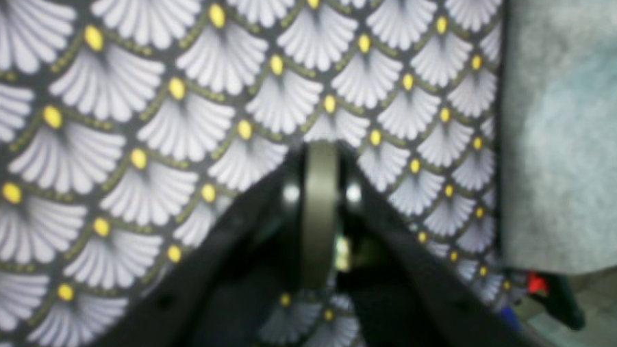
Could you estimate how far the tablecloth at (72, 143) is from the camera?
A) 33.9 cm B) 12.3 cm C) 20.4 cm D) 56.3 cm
B)
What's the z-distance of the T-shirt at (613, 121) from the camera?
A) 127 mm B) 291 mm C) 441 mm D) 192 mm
D)
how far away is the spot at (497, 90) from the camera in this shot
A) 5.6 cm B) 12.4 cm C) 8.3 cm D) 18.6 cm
D)
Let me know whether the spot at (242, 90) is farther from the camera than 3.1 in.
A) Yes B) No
A)
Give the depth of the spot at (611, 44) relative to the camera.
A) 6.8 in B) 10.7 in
A)
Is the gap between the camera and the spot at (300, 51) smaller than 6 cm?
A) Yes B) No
B)
